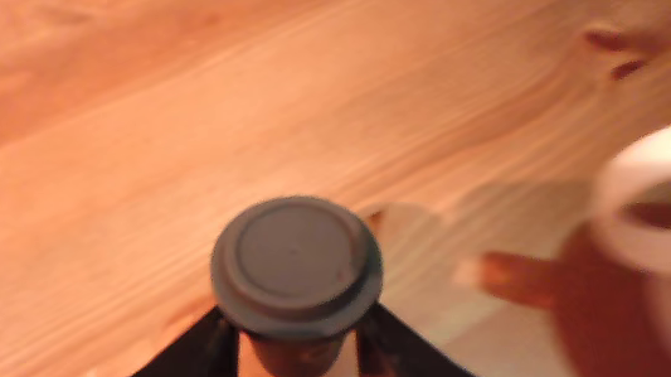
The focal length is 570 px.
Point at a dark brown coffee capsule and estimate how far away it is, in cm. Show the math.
Location: (295, 269)
Opposite edges: (210, 269), (382, 269)
Apparent size = 382 - 210 = 172 px
True size: about 3.7 cm
Distance from the camera = focal length * true size / apparent size = 570 * 3.7 / 172 = 12.3 cm
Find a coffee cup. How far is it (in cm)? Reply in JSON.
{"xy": [638, 207], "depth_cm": 19.2}
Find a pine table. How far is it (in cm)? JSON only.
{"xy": [117, 131], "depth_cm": 21.0}
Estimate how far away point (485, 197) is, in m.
0.20
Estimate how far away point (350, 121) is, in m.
0.21
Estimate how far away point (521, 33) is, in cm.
23.9
